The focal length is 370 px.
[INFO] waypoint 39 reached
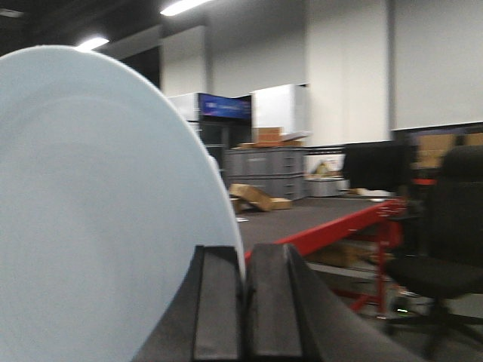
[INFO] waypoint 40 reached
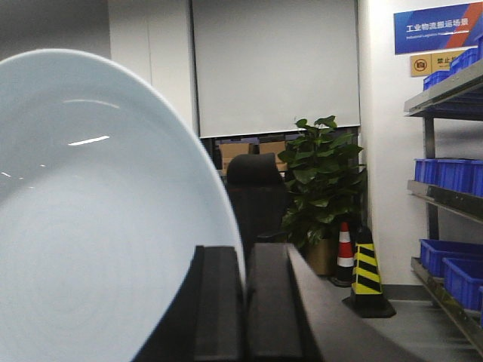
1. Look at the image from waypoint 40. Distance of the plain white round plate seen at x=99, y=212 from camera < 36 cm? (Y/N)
Y
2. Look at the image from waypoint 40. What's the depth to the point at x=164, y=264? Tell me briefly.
Estimated at 16.0 cm.
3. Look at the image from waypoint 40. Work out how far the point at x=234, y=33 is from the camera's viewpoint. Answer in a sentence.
That's 334.6 cm.
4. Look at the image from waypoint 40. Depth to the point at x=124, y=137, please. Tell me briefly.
Roughly 17.1 cm from the viewpoint.
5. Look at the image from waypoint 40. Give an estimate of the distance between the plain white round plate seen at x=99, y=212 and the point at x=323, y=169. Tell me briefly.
About 268.0 cm, straight-line.
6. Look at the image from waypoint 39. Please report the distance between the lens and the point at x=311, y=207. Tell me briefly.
Close to 210.3 cm.
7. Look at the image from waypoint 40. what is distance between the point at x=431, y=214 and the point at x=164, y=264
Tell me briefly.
Straight line: 246.6 cm.
